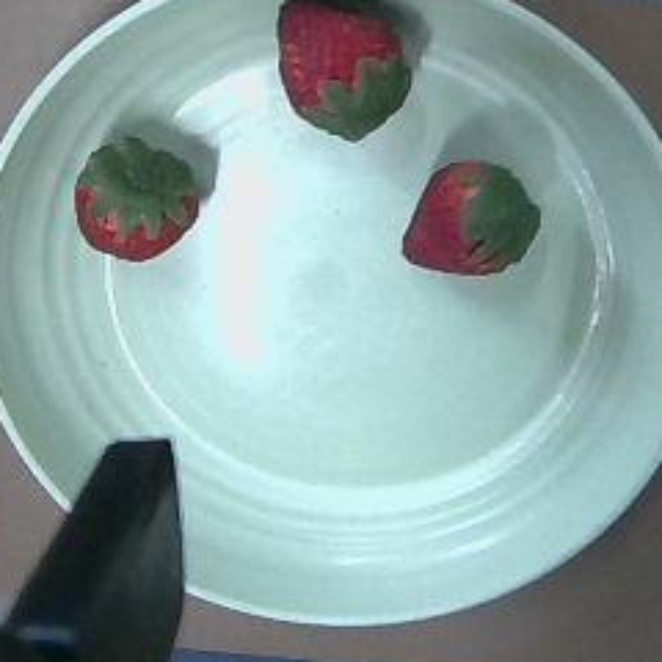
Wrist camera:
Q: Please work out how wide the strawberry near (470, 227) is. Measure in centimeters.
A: 3.1 cm
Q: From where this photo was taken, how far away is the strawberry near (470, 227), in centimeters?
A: 32.6 cm
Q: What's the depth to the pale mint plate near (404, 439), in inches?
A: 14.9 in
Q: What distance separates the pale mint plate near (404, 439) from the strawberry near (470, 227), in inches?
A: 3.4 in
